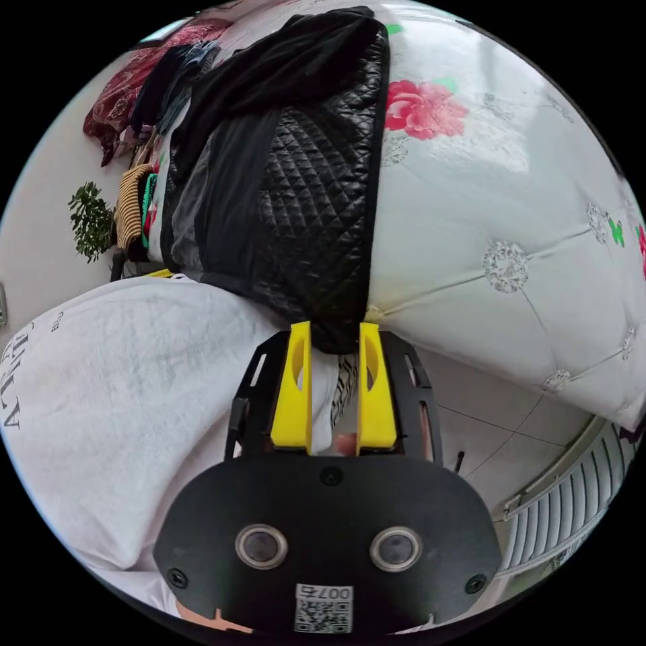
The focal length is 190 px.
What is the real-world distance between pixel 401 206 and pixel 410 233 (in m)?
0.02

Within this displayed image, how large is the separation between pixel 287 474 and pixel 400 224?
0.14 m

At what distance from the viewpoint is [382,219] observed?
0.11 meters

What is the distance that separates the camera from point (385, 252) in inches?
4.57

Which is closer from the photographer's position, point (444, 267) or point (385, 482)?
point (385, 482)

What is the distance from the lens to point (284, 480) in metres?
0.04

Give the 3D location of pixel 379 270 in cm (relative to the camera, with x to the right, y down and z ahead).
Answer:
(3.8, -4.1, 12.3)

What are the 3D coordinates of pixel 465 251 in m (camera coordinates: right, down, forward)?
(0.083, -0.046, 0.088)

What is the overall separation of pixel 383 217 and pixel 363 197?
0.067ft

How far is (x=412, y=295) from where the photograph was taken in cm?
11.6

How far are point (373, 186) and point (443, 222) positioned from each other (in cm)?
5.2

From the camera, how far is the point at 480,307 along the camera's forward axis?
9.2 centimetres

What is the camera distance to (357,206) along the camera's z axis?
11.4cm

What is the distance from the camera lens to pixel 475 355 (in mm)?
103

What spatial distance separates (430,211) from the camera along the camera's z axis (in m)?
0.09

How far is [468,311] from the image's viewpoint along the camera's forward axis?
9.7cm

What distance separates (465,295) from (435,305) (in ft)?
0.07

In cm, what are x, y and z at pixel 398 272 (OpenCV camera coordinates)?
(4.8, -3.8, 11.6)

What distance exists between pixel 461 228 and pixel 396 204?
0.144 feet

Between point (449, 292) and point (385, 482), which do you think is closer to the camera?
point (385, 482)
